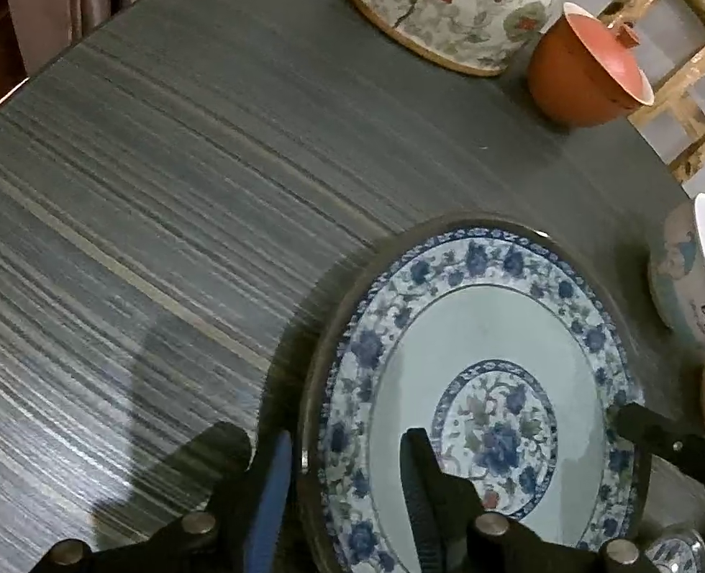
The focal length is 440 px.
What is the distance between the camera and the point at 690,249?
223mm

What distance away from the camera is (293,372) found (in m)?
0.156

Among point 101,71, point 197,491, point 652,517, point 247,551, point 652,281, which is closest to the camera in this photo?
point 247,551

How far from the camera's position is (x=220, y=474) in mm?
133

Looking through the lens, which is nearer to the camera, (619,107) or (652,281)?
(619,107)

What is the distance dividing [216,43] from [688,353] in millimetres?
396

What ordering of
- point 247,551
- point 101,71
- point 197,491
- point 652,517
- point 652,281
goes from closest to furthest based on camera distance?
point 247,551 → point 197,491 → point 101,71 → point 652,517 → point 652,281

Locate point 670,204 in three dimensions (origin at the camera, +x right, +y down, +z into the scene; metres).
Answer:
(0.312, -0.087, 0.348)

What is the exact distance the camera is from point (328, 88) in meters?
0.207

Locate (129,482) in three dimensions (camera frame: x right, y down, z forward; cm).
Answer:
(-7.3, 6.3, 12.0)

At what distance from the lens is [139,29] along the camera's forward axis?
0.176 m

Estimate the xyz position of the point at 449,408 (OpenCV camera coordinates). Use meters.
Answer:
(0.039, 0.048, 0.169)

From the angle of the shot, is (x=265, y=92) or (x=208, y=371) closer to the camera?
(x=208, y=371)

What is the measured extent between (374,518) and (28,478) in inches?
4.76

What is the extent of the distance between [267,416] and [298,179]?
9.7 cm

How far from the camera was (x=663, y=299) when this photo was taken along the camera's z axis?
0.251 m

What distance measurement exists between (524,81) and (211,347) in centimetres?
29.1

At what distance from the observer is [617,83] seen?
218mm

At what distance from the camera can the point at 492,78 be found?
0.273m

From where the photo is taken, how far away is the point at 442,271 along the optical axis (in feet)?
0.584

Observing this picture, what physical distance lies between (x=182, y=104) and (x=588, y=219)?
0.251 meters

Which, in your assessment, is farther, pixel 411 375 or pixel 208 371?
pixel 411 375

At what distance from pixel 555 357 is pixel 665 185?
30.5 centimetres
